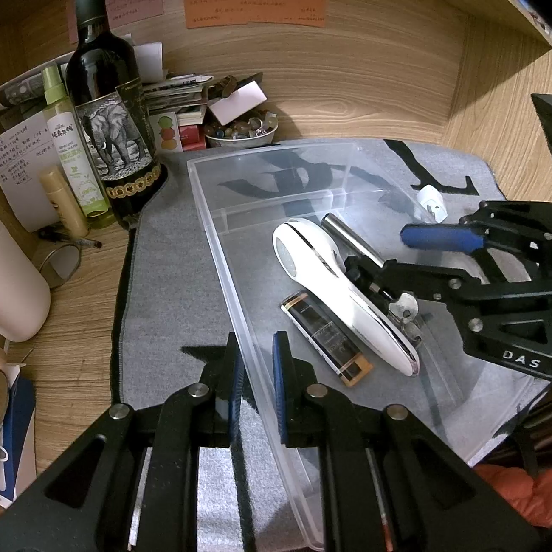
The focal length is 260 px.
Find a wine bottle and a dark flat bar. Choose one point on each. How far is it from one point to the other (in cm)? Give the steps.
Wine bottle: at (112, 127), depth ~ 17.4 cm
Dark flat bar: at (325, 335), depth ~ 17.3 cm
Gap across the image ~ 24.4 cm
Depth gap = 17.4 - 17.3 = 0.1 cm
Straight-line distance = sqrt(gap across the image**2 + depth gap**2) = sqrt(24.4**2 + 0.1**2) = 24.4 cm
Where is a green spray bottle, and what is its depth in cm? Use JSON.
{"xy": [69, 144], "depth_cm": 19.1}
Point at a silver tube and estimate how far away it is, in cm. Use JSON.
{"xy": [350, 237], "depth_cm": 22.6}
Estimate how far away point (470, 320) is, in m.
0.088
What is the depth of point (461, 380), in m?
0.155
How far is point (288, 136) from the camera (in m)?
0.409
